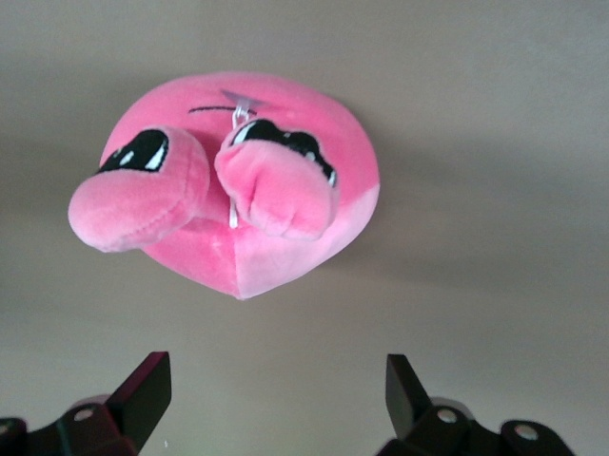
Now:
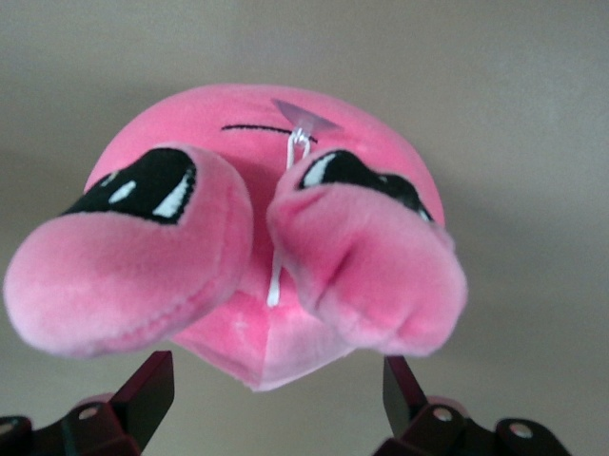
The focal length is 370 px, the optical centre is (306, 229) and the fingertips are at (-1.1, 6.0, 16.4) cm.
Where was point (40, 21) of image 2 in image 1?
[42, 34]
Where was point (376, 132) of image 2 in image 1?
[304, 101]
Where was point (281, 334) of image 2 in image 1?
[243, 247]
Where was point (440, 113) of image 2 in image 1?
[375, 77]
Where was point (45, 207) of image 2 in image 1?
[68, 187]
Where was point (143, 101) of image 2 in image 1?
[134, 92]
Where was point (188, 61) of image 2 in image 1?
[166, 55]
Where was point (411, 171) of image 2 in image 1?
[333, 127]
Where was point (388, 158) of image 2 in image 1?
[312, 119]
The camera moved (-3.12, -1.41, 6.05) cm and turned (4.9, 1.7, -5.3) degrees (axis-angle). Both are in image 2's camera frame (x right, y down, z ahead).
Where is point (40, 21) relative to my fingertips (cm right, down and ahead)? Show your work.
Match in image 1: (42, 34)
Lens distortion: small
Without the rotation = (42, 34) rotated by (-4.9, -1.7, 5.3) degrees = (54, 46)
Shift in y = 46 - 21 = 25 px
Pixels from centre = 46 - 229 = -183 px
Depth = (focal length × move down - pixels from centre × move ahead) / shift = (370 × (-1.41) - (-183) × 6.05) / 25 = (-521.7 - (-1107.15)) / 25 = 585.45 / 25 = 23.4 cm
Right of the camera ≈ -17.0 cm
Down from the camera ≈ -13.3 cm
Offset = (right, down, depth) - fingertips = (-17.0, -13.3, 23.4) - (-1.1, 6.0, 16.4) = (-15.9, -19.3, 7.0) cm
Would closing now pinch that exact spot? no
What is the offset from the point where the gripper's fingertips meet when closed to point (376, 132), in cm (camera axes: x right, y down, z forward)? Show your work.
Match in image 1: (304, 101)
Lens distortion: small
Without the rotation = (304, 101) rotated by (-4.9, -1.7, 5.3) degrees = (303, 135)
Shift in x = 303 - 376 = -73 px
Pixels from centre = 303 - 306 = -3 px
Depth = (focal length × move right - pixels from centre × move ahead) / shift = (370 × (-3.12) - (-3) × 6.05) / (-73) = (-1154.4 - (-18.15)) / (-73) = -1136.25 / (-73) = 15.6 cm
Right of the camera = (x - centre x) × depth / focal length = (376 - 306) × 15.6 / 370 = 3.0 cm
Down from the camera = (y - centre y) × depth / focal length = (132 - 229) × 15.6 / 370 = -4.1 cm
Offset = (right, down, depth) - fingertips = (3.0, -4.1, 15.6) - (-1.1, 6.0, 16.4) = (4.1, -10.1, -0.8) cm
Would closing now pinch that exact spot? no
